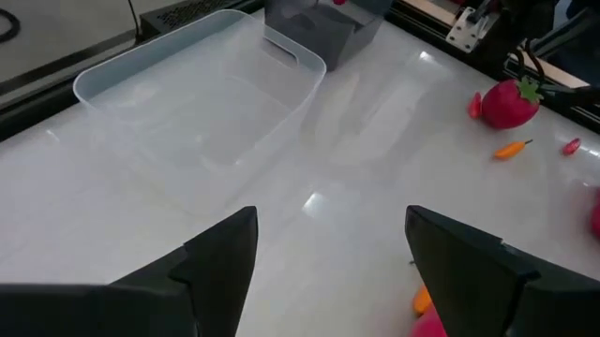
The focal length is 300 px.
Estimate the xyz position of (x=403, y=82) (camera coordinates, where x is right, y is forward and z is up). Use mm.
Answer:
(154, 461, 136)

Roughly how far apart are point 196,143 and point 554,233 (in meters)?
0.42

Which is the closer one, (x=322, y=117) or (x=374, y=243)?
(x=374, y=243)

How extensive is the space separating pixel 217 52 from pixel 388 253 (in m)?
0.33

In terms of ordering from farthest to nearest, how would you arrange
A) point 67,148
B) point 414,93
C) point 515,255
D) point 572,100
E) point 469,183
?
1. point 572,100
2. point 414,93
3. point 469,183
4. point 67,148
5. point 515,255

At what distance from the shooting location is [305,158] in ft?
1.11

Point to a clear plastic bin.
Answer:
(196, 103)

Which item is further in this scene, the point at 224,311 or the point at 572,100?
the point at 572,100

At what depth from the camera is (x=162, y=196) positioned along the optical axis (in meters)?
0.28

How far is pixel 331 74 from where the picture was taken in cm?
43.4

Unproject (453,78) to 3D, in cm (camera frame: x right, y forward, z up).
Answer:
(24.9, 49.9, 15.6)

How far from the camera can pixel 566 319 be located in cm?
4.8

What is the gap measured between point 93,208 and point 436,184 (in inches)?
13.83

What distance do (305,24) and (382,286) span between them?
338 mm

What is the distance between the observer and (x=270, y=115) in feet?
1.19

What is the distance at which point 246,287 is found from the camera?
0.308 ft

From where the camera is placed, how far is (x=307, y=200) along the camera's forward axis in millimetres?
307

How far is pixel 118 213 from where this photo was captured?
10.22 inches
